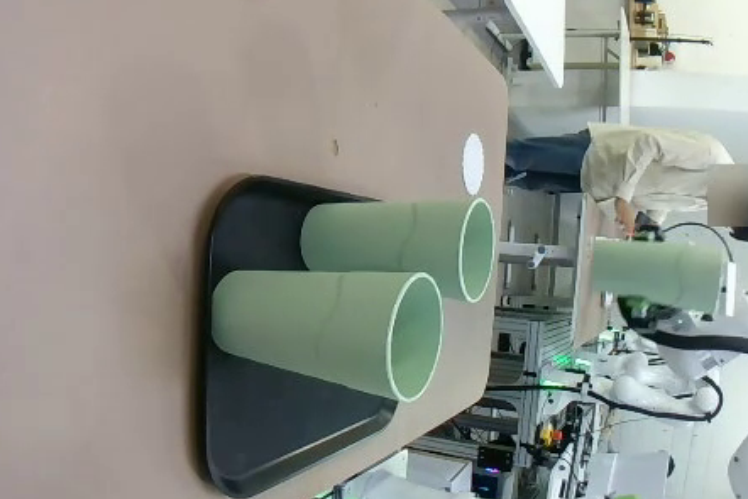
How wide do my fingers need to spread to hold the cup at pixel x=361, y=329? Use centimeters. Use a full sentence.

The breadth of the cup at pixel x=361, y=329 is about 7.1 centimetres.

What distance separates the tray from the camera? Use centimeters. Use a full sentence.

In camera coordinates, the tray has a depth of 52.3 centimetres.

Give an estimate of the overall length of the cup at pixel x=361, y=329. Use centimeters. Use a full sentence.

The span of the cup at pixel x=361, y=329 along its longest direction is 17.0 centimetres.

